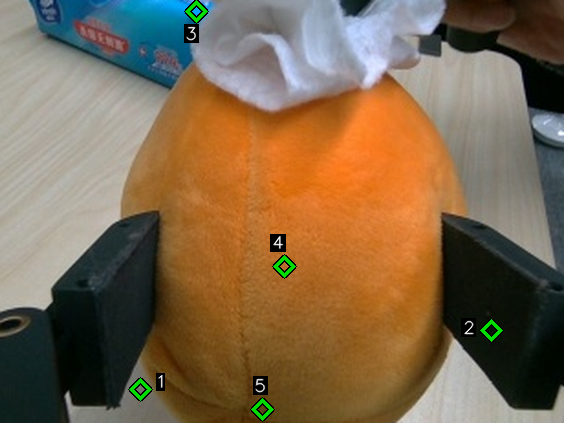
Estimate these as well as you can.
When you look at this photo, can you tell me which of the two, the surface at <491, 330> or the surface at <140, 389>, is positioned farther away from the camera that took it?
The surface at <140, 389>
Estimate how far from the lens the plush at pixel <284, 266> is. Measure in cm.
7.5 centimetres
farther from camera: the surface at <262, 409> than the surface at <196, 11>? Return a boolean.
False
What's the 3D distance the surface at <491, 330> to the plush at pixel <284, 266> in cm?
4.0 centimetres
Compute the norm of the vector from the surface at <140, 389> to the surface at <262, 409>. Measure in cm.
10.5 centimetres
